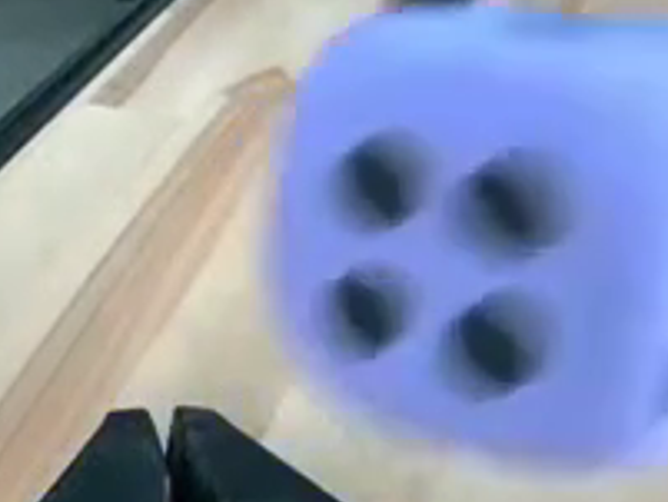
Q1. Roughly how much farther back than pixel (493, 144) is pixel (510, 497) (inches)? No need to be exact. Digits only.
A1. 4

Q2. Could you estimate how far pixel (370, 297) is from the camera (inches)? No need to be exact. Digits only.
A2. 8

Q3. What's the camera's distance to pixel (603, 443) (inches)? No need to be exact. Digits only.
A3. 7

Q4. Give me the difference in range between pixel (284, 437) and pixel (360, 370), the first being farther. Use inches. No need to be exact. Digits only.
A4. 4

Q5. How far does pixel (586, 457) lie from the point of view of this shot (inches)? No need to be exact. Digits only.
A5. 7

Q6. Next, the distance between pixel (603, 443) and pixel (284, 437). Use inches. No need to be exact. Digits only.
A6. 5

